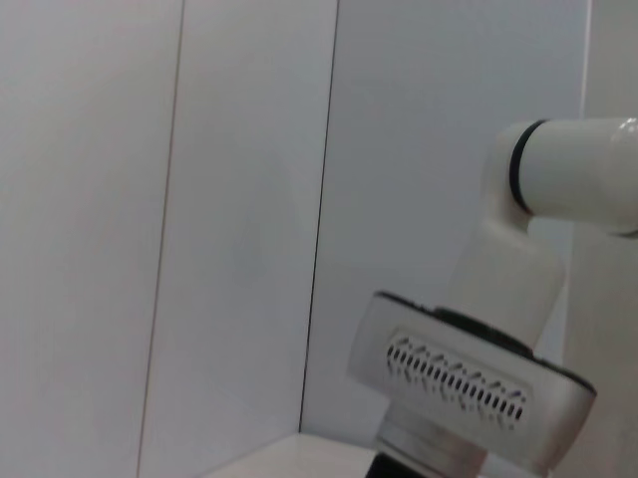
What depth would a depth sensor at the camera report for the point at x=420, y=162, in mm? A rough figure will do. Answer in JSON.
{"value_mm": 922}
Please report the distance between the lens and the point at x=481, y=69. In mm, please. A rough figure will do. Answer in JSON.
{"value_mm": 894}
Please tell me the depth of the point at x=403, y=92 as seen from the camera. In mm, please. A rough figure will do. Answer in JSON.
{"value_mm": 934}
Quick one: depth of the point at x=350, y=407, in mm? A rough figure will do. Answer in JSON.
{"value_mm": 957}
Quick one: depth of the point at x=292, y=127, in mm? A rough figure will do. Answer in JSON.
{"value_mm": 873}
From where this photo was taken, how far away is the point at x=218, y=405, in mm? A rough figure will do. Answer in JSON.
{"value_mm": 776}
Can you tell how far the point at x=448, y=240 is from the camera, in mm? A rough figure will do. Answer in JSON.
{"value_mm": 904}
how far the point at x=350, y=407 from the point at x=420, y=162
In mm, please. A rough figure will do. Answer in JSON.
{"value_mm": 397}
